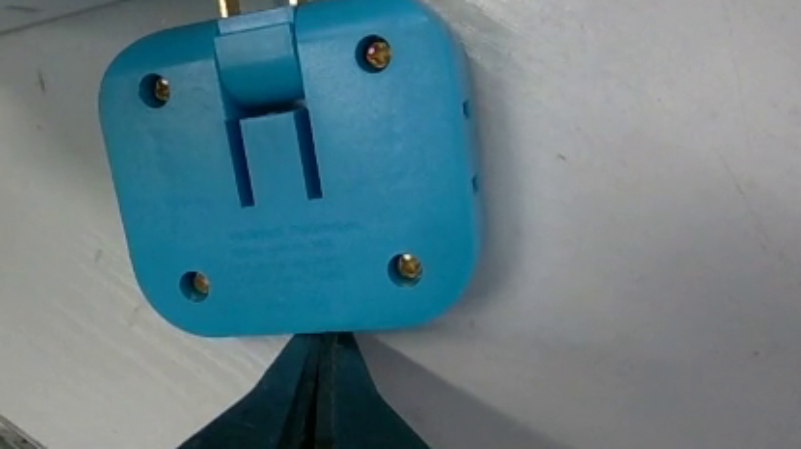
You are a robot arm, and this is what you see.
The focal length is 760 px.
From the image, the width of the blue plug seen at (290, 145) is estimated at 2.5 in.
